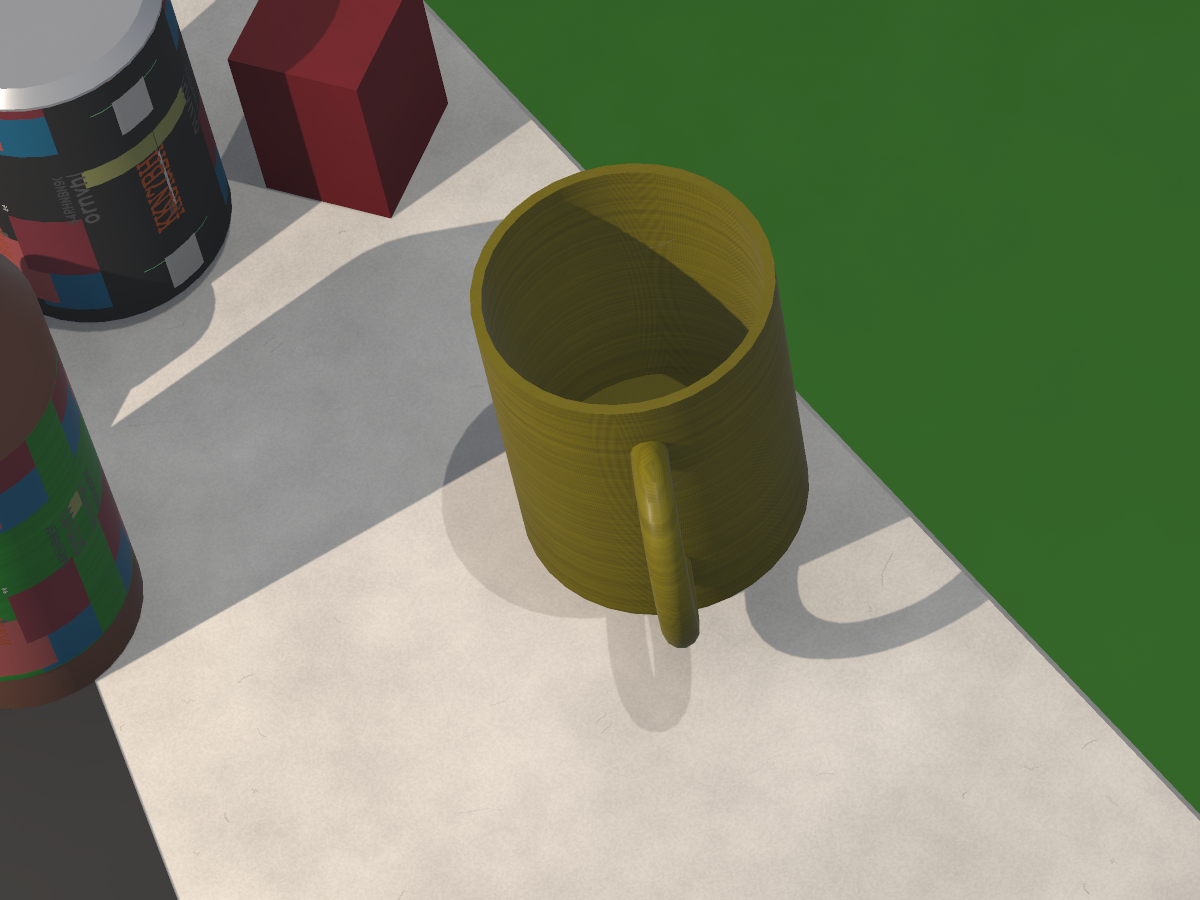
[INFO] farther one between the block located at [339, 97] and the spot at [806, 382]: The spot at [806, 382].
[INFO] nearest pick (the spot at [478, 7], the spot at [60, 31]): The spot at [60, 31].
[INFO] range the mug located at [637, 330] to the block located at [339, 97]: 0.1 metres.
[INFO] camera range to the spot at [156, 359]: 1.4 metres.
